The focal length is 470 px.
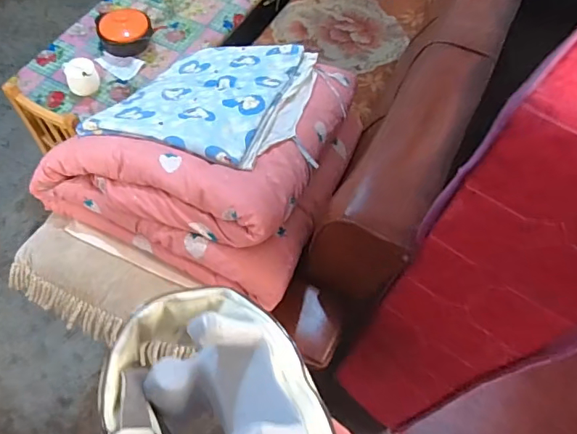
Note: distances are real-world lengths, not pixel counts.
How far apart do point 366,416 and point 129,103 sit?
1138 mm

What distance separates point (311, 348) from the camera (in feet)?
2.996

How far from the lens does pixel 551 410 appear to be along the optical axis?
1599 mm

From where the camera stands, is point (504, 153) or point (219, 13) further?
point (219, 13)

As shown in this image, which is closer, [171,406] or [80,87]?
[171,406]

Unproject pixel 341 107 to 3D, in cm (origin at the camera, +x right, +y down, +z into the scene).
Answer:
(11.9, -26.1, 111.5)

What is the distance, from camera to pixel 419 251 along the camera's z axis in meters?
0.752

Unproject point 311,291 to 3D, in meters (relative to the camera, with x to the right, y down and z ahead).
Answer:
(0.040, 0.143, 0.972)

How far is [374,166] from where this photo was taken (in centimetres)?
81.4

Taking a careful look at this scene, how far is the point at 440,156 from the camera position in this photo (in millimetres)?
832

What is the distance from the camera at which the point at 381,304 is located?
968 millimetres

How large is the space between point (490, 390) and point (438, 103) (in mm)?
1066

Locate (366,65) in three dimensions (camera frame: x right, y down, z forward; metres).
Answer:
(0.274, -0.547, 1.705)

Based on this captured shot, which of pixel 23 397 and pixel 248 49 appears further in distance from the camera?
pixel 23 397

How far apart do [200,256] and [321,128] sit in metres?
0.387

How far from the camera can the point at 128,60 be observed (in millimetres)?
1408

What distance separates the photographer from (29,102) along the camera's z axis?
4.082ft

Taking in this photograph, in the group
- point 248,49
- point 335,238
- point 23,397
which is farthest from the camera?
point 23,397

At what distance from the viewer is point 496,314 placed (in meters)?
0.750

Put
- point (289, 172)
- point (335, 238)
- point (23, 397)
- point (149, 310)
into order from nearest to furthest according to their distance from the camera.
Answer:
1. point (149, 310)
2. point (335, 238)
3. point (289, 172)
4. point (23, 397)

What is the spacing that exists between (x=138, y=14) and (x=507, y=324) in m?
1.308

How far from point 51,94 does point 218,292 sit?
110.4cm

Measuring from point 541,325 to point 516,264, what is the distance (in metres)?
0.117
